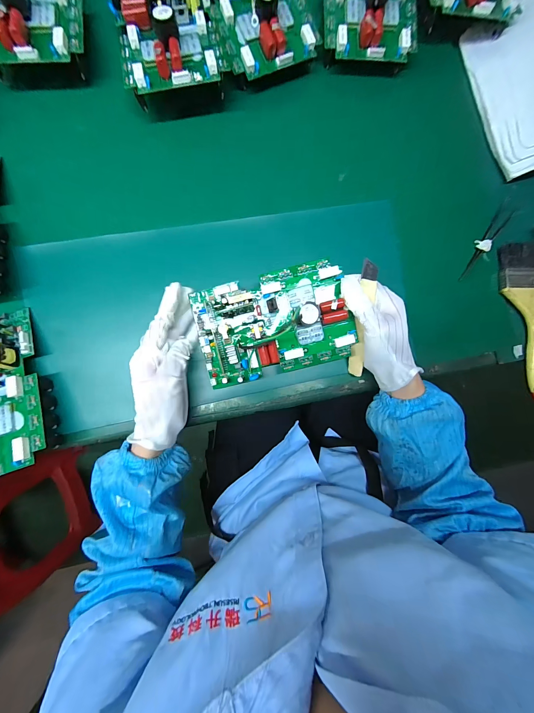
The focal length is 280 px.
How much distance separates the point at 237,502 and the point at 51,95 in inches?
23.97

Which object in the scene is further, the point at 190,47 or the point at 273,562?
the point at 190,47

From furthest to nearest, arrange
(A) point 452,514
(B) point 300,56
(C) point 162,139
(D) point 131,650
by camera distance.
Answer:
1. (C) point 162,139
2. (B) point 300,56
3. (A) point 452,514
4. (D) point 131,650

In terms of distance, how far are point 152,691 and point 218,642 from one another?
0.155ft

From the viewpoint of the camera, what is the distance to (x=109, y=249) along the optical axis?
35.6cm

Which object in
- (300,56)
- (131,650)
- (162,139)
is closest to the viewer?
(131,650)

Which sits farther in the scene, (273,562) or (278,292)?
(278,292)

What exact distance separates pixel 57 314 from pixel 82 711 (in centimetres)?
36.3

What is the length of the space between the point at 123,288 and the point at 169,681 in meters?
0.381

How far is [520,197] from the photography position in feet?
1.276

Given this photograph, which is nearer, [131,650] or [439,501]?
[131,650]

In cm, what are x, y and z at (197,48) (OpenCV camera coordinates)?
(-7.8, -34.7, 31.4)

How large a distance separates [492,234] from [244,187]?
35.0 centimetres

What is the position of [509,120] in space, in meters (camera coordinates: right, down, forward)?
(0.325, -0.316, 0.374)

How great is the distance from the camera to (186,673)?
19.2cm

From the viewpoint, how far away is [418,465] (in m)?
0.327

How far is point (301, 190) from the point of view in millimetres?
399

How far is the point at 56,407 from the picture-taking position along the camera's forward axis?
1.091 ft

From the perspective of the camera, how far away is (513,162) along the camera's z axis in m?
0.370

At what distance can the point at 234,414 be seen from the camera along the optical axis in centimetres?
35.4

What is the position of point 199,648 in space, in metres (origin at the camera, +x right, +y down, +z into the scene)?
(-0.049, 0.213, 0.204)

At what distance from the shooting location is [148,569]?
0.314 metres

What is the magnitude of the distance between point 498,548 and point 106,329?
48.8 cm
